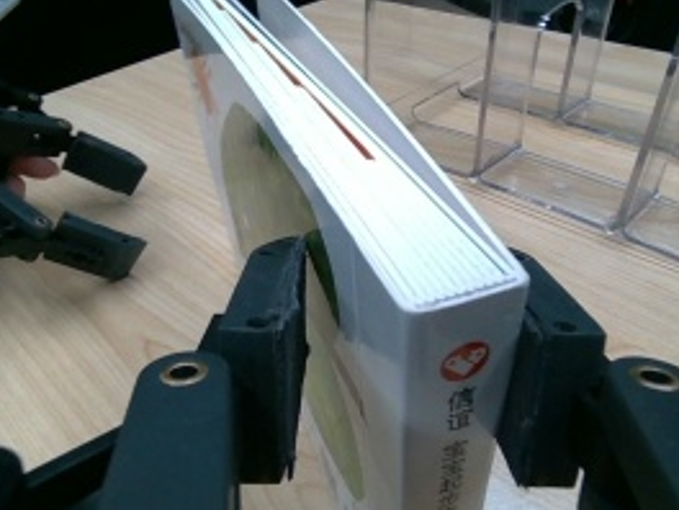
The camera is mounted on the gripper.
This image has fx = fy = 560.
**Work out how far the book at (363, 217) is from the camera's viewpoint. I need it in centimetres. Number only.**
8.4

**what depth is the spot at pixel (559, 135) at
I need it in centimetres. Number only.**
35.7

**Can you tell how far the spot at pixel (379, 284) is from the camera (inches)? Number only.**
2.9

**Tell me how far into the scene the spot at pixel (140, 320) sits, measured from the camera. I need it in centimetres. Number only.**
24.8

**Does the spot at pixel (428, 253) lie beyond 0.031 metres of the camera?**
Yes

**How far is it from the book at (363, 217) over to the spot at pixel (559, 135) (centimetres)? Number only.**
31.4

